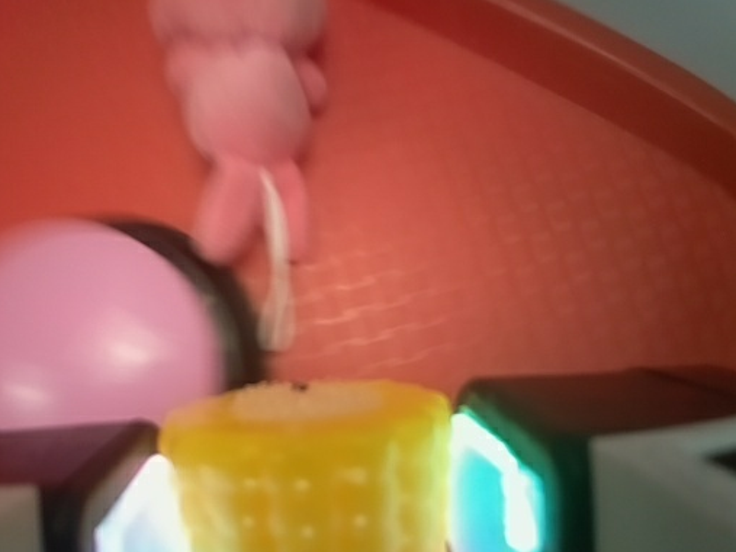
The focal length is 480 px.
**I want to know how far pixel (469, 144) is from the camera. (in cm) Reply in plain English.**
Roughly 15.0 centimeters from the viewpoint.

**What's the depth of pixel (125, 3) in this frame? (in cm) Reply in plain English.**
The depth is 15.1 centimeters.

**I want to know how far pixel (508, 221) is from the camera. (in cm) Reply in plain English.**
Roughly 14.7 centimeters.

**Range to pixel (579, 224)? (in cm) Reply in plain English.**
14.9 centimeters from the camera.

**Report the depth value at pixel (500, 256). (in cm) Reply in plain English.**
14.5 centimeters.

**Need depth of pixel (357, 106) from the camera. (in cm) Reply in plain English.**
Maybe 15.0 centimeters.

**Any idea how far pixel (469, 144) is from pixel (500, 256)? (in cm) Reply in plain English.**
3.6 centimeters

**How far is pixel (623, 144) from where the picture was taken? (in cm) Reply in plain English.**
Maybe 15.4 centimeters.

